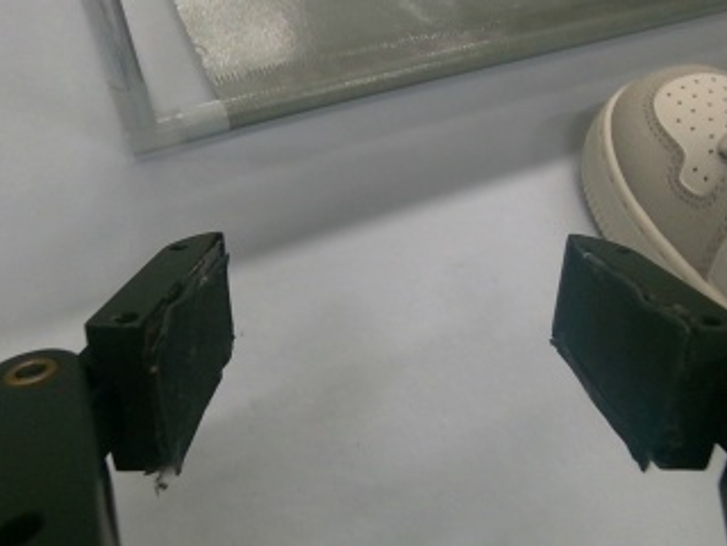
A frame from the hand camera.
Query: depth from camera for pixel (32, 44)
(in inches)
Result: 7.8
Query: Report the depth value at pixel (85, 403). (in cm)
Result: 6.3
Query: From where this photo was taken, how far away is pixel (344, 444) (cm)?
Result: 13.0
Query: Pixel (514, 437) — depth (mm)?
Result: 136
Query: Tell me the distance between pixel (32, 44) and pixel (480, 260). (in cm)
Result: 19.7
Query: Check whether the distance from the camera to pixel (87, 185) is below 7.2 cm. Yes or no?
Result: No
